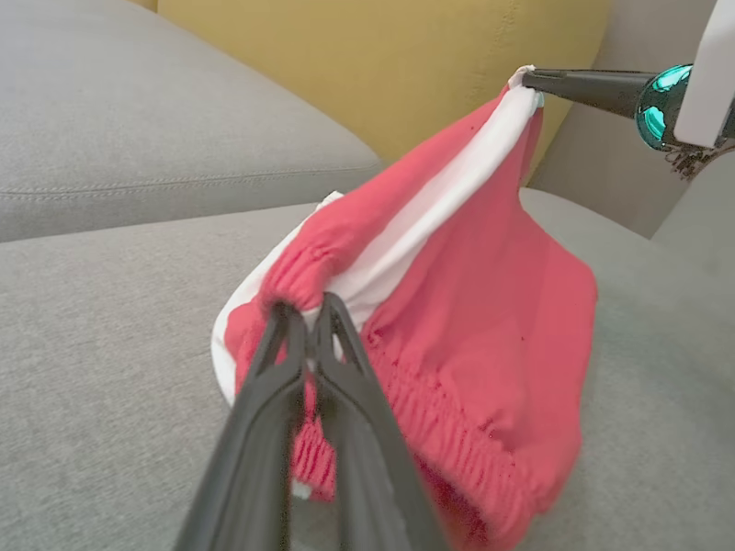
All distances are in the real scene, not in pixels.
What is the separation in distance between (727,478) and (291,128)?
54.6 cm

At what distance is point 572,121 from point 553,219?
0.407 meters

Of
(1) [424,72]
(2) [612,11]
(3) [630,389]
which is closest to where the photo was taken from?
(3) [630,389]

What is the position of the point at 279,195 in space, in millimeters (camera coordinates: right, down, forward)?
(-103, -95, 523)

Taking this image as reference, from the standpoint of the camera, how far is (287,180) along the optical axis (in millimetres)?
531

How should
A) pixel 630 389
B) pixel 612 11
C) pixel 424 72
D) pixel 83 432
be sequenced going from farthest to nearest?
pixel 612 11 → pixel 424 72 → pixel 630 389 → pixel 83 432

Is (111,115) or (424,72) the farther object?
(424,72)

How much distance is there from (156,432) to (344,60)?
2.402 ft

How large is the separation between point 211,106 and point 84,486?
1.663 feet

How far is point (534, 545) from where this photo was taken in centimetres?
17.8

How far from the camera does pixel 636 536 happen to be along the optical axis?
0.201m

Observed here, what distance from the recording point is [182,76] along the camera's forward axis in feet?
2.033

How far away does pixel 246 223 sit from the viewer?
0.332 m

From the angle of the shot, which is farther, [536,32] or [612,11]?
[612,11]

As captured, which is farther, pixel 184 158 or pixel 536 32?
pixel 536 32

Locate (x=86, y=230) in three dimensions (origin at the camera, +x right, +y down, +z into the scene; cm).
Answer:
(-25.6, -4.2, 38.1)

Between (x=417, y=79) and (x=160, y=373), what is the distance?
0.608m

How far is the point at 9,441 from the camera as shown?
0.143 m

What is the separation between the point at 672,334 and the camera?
372 mm

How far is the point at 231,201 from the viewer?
0.480 meters

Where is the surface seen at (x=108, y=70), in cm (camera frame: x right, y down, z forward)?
(-34.1, -27.3, 55.0)

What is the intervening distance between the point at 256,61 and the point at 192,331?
873 millimetres

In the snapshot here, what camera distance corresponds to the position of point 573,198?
0.872 meters
